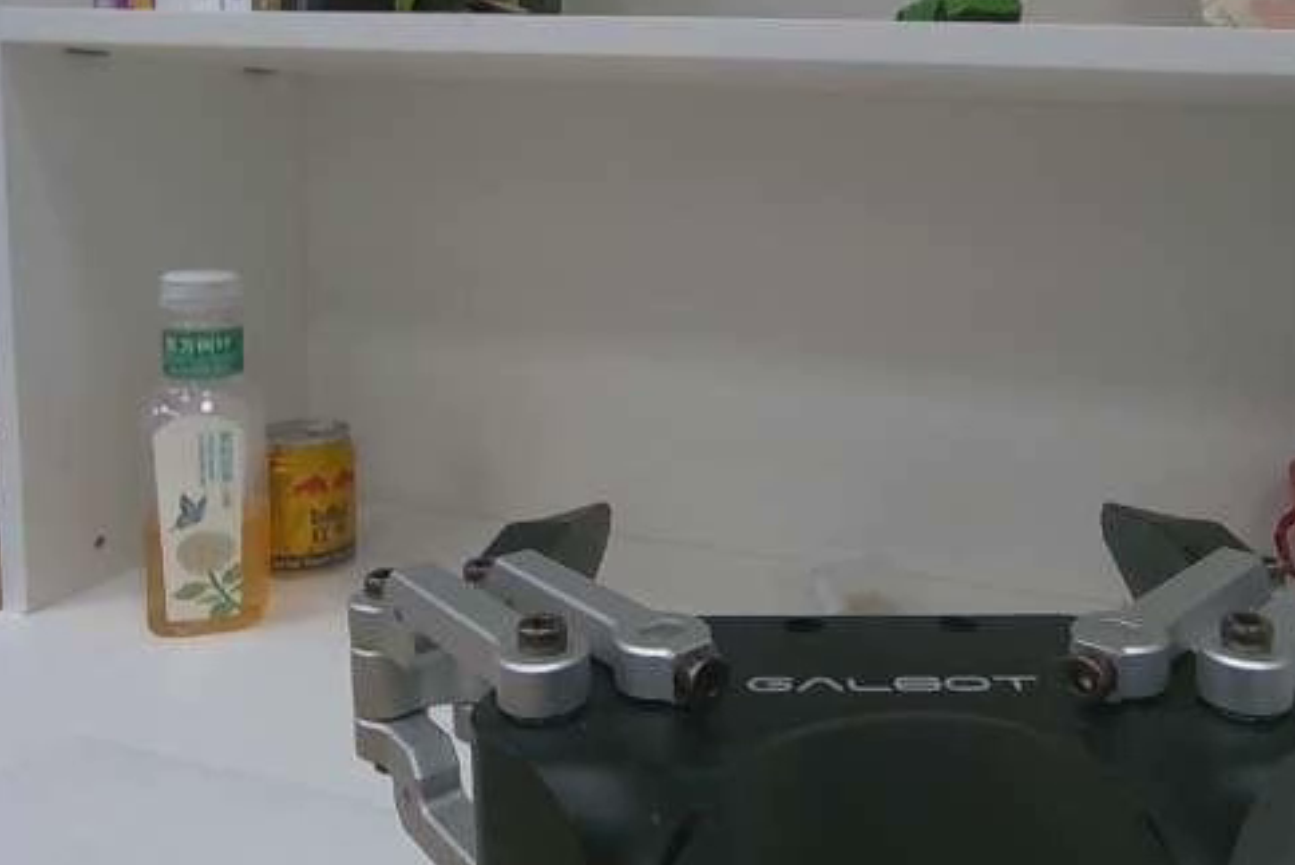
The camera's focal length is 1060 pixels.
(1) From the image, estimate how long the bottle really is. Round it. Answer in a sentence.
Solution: Based on the photo, the length of the bottle is estimated at 0.21m.
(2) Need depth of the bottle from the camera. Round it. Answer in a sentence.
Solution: The bottle lies at roughly 0.58m from the camera.
